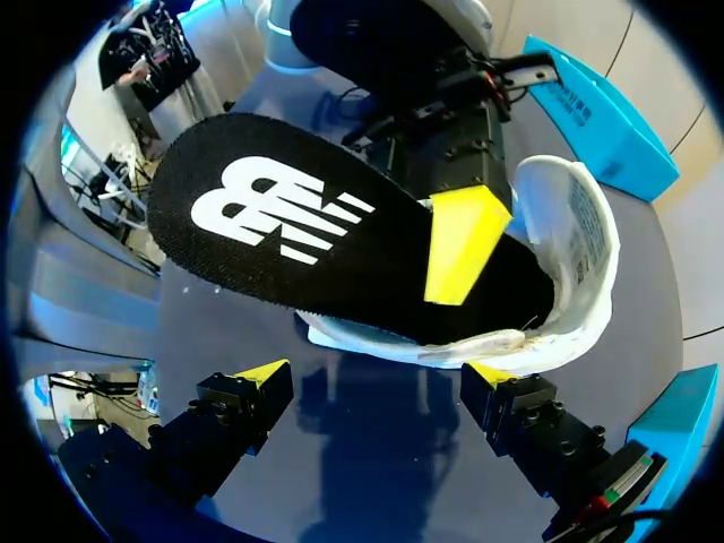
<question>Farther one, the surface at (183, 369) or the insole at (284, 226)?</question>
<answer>the surface at (183, 369)</answer>
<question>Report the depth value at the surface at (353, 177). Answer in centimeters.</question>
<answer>~6.7 cm</answer>
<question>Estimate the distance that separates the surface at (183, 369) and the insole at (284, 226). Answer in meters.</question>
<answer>~0.257 m</answer>
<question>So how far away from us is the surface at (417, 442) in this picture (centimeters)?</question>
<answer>~16.8 cm</answer>
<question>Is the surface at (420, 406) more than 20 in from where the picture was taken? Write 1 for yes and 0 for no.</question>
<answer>0</answer>
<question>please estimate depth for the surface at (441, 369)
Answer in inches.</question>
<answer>~7.4 in</answer>
